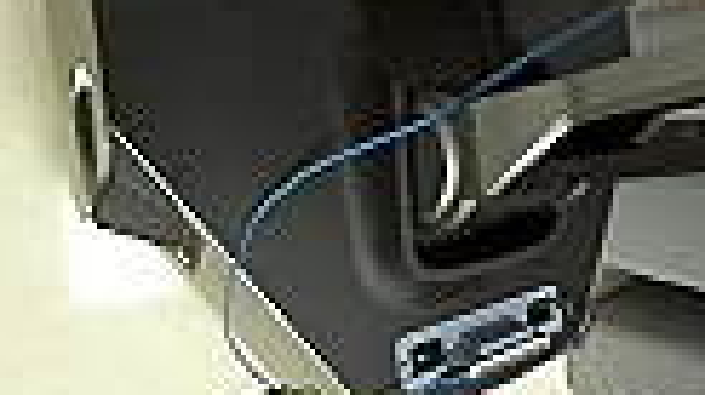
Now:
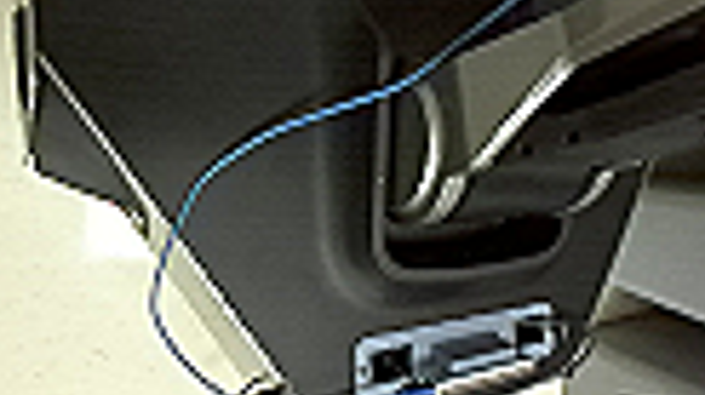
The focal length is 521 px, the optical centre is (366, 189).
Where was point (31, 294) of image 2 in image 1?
[74, 341]
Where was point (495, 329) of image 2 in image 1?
[512, 313]
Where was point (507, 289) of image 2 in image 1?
[518, 276]
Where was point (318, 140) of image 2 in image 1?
[346, 174]
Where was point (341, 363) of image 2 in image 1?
[384, 360]
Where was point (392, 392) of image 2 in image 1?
[431, 380]
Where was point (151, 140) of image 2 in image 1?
[209, 187]
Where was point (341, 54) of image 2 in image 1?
[357, 93]
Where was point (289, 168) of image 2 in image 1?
[325, 196]
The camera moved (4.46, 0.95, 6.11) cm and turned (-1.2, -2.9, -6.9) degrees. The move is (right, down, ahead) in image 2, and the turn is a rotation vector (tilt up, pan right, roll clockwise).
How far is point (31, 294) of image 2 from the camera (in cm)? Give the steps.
Same point in image 1: (74, 341)
Lens distortion: small
Without the rotation = (74, 341) rotated by (1.2, 2.9, 6.9) degrees = (94, 292)
Disparity in x = 94 − 31 = 63 px
Pixels from centre = 94 − 366 = -272 px
Depth = (focal length × move right − pixels from centre × move ahead) / disparity = (521 × 4.46 − (-272) × 6.11) / 63 = (2323.66 − (-1661.92)) / 63 = 3985.58 / 63 = 63.3 cm
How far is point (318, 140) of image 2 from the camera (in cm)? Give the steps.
Same point in image 1: (346, 174)
Lens distortion: small
Without the rotation = (346, 174) rotated by (1.2, 2.9, 6.9) degrees = (375, 162)
Disparity in x = 375 − 318 = 57 px
Pixels from centre = 375 − 366 = 9 px
Depth = (focal length × move right − pixels from centre × move ahead) / disparity = (521 × 4.46 − 9 × 6.11) / 57 = (2323.66 − 54.99) / 57 = 2268.67 / 57 = 39.8 cm
